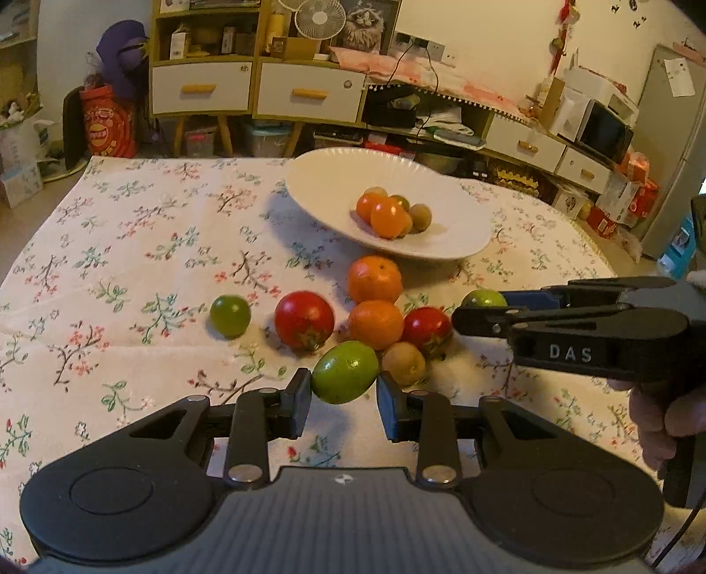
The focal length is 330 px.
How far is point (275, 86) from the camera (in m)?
0.934
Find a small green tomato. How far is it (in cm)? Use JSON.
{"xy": [230, 310], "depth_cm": 20.3}
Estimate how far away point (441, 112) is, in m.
1.127
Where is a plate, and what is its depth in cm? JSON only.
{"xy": [463, 230], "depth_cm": 31.5}
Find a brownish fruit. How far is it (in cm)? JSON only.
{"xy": [404, 364], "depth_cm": 20.3}
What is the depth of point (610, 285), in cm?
16.4
